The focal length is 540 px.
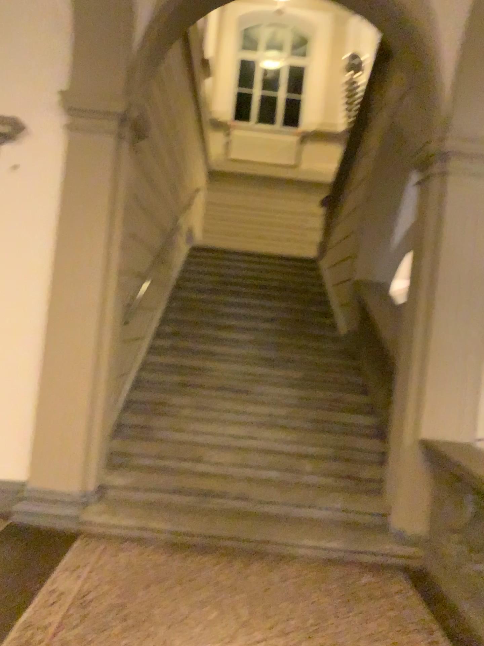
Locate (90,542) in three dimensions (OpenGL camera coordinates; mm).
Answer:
(-983, -1481, -3543)

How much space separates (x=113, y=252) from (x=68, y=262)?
35 cm

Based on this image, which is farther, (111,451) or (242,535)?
(111,451)

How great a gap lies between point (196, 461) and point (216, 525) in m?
0.70

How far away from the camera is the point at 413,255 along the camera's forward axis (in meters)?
3.98

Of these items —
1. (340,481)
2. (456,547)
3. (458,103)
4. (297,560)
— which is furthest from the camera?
(340,481)

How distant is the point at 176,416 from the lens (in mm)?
4930

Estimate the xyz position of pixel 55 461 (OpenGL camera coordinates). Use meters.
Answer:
(-1.29, -1.01, -3.77)

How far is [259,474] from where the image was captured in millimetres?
4270

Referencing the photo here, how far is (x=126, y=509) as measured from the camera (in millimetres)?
3834

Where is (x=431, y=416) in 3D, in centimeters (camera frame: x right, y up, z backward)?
(134, -71, -382)

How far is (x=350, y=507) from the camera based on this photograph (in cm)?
402

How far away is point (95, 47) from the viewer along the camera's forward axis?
3.73 meters

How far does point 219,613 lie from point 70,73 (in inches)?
140

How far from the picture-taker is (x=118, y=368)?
493cm

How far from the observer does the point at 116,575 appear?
3166mm

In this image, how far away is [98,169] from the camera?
150 inches

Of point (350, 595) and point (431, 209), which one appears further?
point (431, 209)

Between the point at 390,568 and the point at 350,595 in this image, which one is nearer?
the point at 350,595

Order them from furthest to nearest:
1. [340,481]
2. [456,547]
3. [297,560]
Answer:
1. [340,481]
2. [297,560]
3. [456,547]

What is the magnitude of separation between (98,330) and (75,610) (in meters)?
1.78

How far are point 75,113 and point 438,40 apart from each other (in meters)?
2.56

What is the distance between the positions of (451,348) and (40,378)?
290 centimetres
